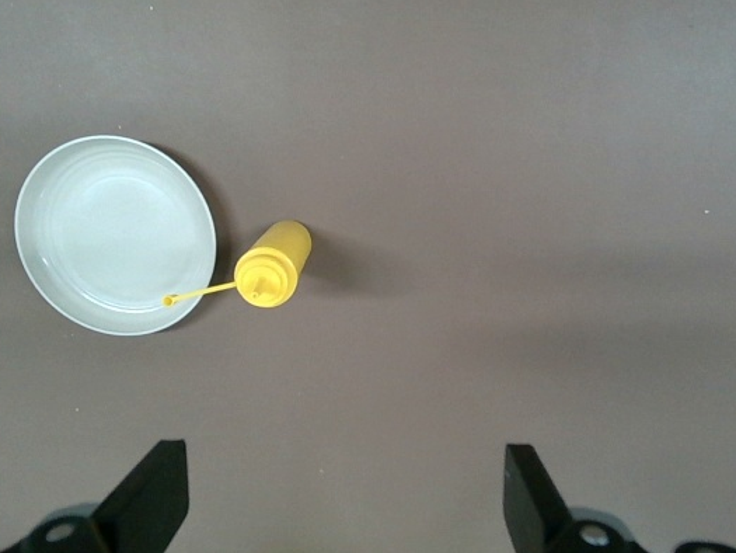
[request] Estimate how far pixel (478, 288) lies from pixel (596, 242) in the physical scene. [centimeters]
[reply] 13 centimeters
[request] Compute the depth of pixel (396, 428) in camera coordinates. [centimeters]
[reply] 60 centimeters
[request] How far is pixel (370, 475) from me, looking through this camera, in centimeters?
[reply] 61 centimeters
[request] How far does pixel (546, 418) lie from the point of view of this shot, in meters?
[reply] 0.58 meters
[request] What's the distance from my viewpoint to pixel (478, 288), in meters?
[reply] 0.55 meters
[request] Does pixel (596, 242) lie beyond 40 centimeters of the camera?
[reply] yes
